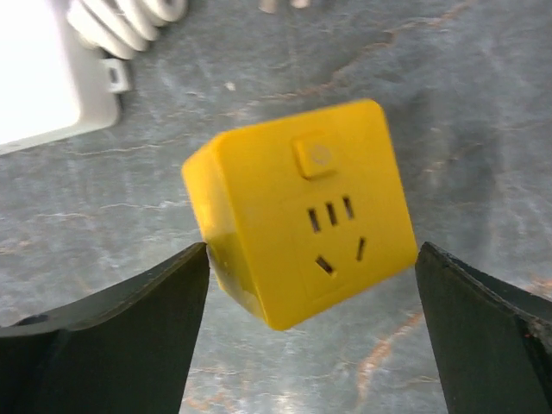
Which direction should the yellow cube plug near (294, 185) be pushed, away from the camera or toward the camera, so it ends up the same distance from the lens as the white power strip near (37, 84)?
away from the camera

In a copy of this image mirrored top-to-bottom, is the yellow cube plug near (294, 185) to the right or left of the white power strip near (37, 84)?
right

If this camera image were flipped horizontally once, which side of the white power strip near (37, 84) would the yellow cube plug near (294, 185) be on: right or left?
left

